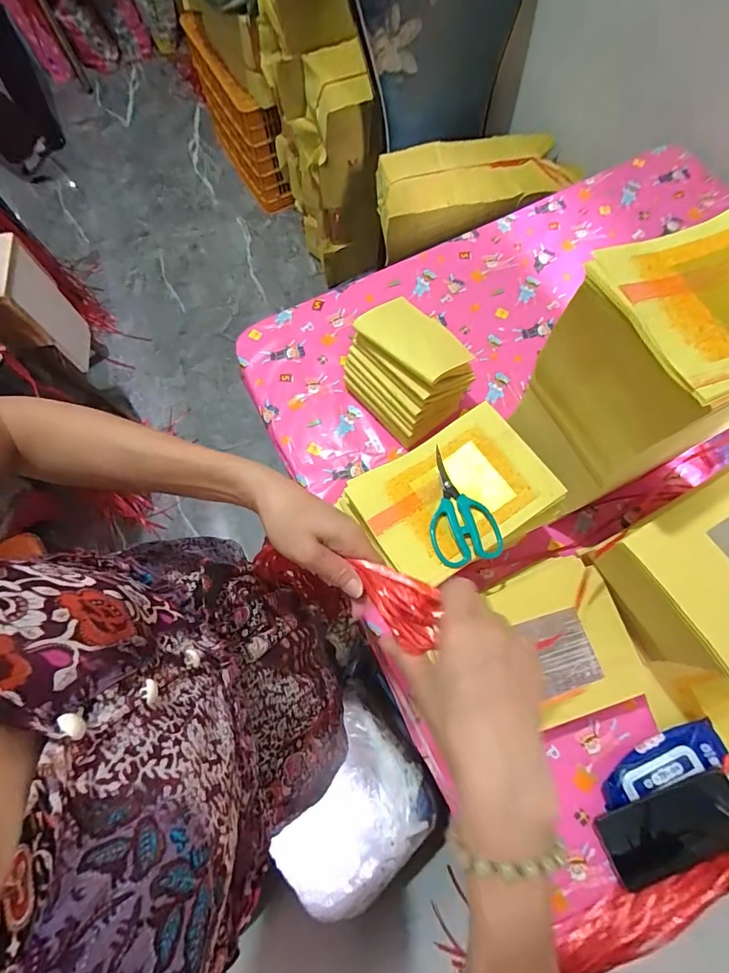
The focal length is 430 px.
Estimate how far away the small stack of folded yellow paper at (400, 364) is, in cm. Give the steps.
Edges: (357, 317), (456, 415)
Real size ~ 21.4 cm
Apparent size = sqrt((456 - 357)**2 + (415 - 317)**2) = 139 px
Distance = focal length * real size / apparent size = 430 * 21.4 / 139 = 66.2 cm
